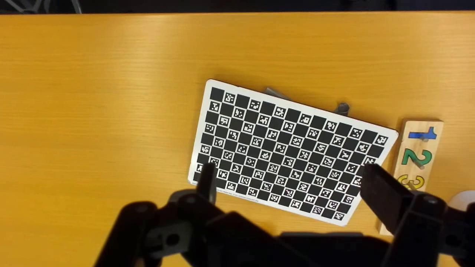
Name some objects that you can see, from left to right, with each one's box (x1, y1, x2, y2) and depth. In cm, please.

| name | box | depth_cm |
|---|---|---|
| black white checkerboard | [188, 80, 397, 225] | 44.9 |
| wooden number puzzle board | [379, 120, 444, 235] | 41.5 |

